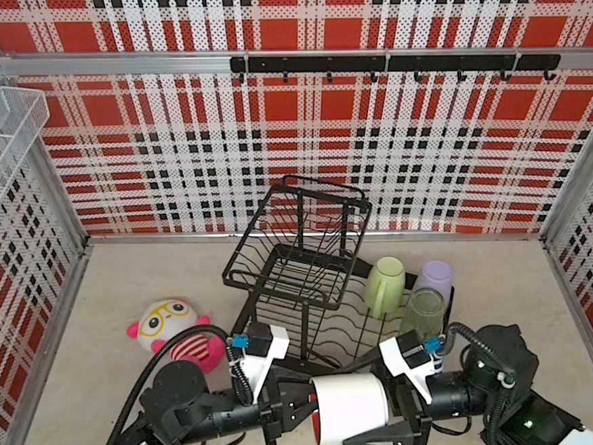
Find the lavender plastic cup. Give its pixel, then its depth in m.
(437, 273), 0.962 m
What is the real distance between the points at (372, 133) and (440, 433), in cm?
66.9
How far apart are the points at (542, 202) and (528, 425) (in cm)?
81.4
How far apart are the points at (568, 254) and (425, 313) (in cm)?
53.3
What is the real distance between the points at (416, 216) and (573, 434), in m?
0.802
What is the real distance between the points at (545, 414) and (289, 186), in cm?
63.8
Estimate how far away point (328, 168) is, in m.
1.143
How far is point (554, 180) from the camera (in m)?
1.150
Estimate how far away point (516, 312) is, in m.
1.105
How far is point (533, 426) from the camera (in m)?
0.557
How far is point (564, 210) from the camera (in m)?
1.169
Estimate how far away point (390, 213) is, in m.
1.260
